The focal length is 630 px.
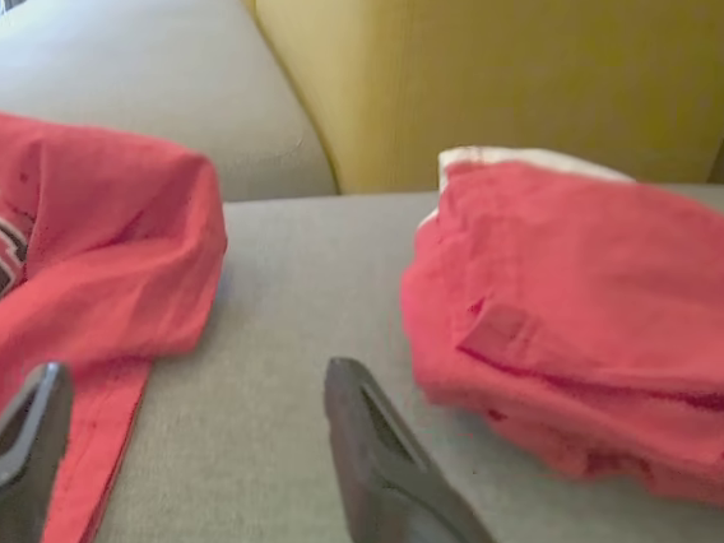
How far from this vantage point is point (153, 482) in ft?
0.632

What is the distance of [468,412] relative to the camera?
0.237m

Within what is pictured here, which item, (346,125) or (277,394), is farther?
(346,125)

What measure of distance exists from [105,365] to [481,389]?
0.136 meters

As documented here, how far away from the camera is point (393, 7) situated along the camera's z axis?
52.3 centimetres

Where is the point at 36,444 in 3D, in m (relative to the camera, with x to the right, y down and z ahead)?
(-0.045, 0.024, 0.079)

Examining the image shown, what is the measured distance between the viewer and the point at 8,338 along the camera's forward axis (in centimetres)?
20.5

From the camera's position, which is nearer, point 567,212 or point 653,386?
point 653,386

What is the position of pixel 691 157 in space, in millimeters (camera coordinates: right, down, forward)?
(268, -93, 623)

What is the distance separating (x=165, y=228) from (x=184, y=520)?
13.8cm

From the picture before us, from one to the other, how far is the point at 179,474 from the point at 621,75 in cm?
49.4

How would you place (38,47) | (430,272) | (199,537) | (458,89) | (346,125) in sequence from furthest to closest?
(38,47)
(346,125)
(458,89)
(430,272)
(199,537)

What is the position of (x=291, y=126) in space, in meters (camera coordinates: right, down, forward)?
(-0.072, -0.145, 0.651)

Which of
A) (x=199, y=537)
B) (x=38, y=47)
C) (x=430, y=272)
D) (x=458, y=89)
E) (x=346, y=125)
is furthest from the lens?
(x=38, y=47)

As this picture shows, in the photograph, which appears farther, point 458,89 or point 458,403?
point 458,89

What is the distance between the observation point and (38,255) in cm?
24.5

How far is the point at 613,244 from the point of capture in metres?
0.258

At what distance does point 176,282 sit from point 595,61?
16.48 inches

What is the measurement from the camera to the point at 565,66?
0.547 metres

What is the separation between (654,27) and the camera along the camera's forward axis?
21.61 inches

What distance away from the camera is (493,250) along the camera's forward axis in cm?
24.8

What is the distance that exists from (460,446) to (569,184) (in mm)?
127

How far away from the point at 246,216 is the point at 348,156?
0.838ft
